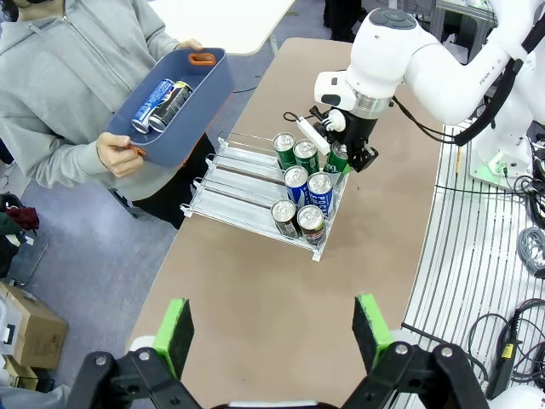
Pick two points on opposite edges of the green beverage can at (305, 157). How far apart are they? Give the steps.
Real size ~ 4.5 cm
Opposite edges: (296, 159), (317, 155)
Size in pixels = sqrt((317 - 296)**2 + (159 - 155)**2) = 21 px
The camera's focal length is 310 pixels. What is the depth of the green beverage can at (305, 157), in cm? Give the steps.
Depth = focal length * real size / size in pixels = 310 * 4.5 / 21 = 66.4 cm
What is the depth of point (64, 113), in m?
0.535
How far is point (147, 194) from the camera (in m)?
0.857
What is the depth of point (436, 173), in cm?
70.8
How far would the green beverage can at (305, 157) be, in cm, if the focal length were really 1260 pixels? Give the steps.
Depth = focal length * real size / size in pixels = 1260 * 4.5 / 21 = 270.0 cm
